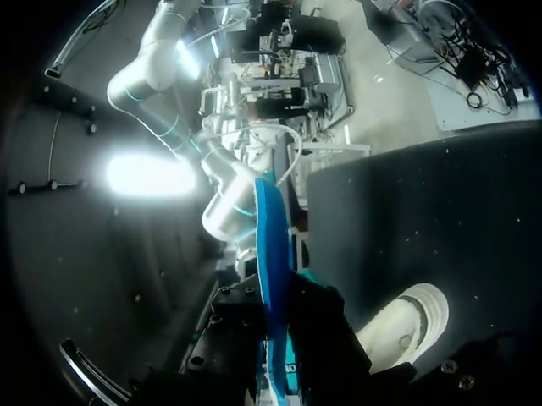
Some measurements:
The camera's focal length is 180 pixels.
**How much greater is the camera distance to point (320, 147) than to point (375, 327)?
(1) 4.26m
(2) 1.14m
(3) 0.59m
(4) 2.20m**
2

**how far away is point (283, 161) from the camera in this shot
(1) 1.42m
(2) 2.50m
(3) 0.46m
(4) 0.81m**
1

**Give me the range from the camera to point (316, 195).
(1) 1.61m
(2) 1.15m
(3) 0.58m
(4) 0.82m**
3

